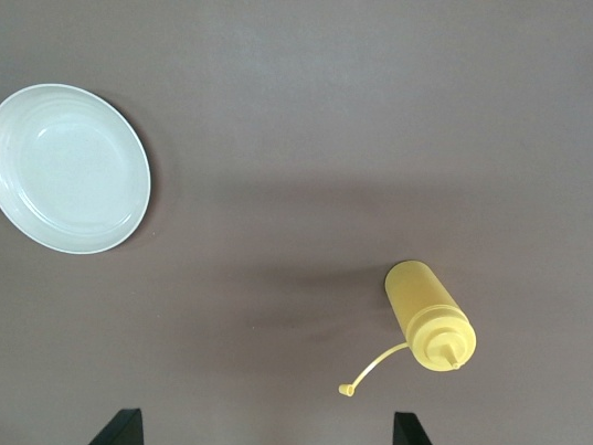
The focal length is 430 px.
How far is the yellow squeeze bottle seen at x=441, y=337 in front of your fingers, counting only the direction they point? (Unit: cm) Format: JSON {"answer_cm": 22}
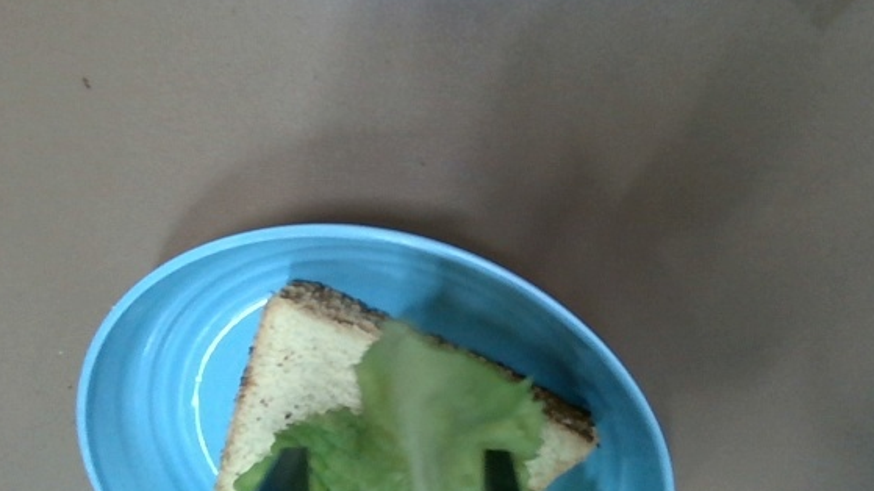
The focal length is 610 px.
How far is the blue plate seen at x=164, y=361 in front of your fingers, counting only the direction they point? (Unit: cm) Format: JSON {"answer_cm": 4}
